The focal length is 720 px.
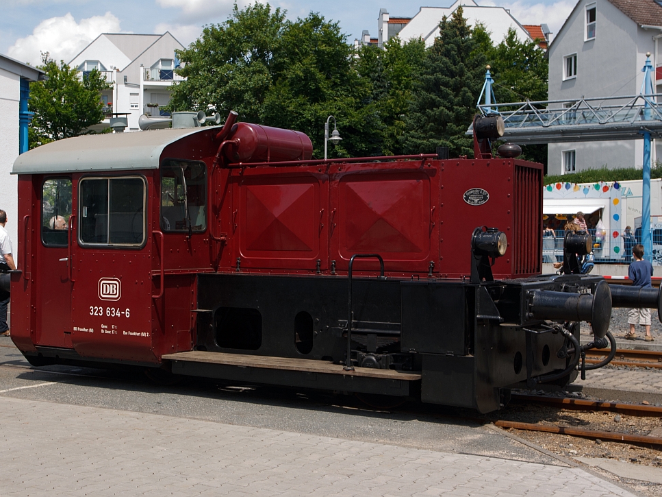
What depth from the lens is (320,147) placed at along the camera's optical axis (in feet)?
146

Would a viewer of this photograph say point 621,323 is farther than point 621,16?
No

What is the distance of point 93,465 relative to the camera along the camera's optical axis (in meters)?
5.14

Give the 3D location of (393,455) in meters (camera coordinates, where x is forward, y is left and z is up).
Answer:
(5.48, -0.47, -1.58)

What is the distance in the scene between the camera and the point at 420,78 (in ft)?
141

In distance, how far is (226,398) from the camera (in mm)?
7882

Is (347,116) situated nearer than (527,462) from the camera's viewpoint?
No

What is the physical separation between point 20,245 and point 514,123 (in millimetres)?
21501

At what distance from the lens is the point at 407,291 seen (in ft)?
21.9

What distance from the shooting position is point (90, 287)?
802cm

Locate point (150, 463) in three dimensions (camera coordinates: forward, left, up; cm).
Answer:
(522, 132, -156)

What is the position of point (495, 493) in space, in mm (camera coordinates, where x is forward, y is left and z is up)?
(4614, -1053, -1566)

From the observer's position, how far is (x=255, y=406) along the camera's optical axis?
747 centimetres

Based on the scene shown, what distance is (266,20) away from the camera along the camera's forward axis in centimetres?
4709

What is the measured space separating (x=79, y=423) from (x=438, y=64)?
128ft

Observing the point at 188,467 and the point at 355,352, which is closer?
the point at 188,467

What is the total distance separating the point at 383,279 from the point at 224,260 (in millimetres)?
2190

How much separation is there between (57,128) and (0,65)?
32847 mm

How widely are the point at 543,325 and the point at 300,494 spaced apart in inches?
128

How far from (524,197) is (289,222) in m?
2.53

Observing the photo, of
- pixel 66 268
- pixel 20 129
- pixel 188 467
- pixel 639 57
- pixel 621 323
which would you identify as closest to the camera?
pixel 188 467

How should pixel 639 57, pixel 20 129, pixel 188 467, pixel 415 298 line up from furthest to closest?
pixel 639 57 → pixel 20 129 → pixel 415 298 → pixel 188 467

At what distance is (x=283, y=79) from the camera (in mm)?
44946
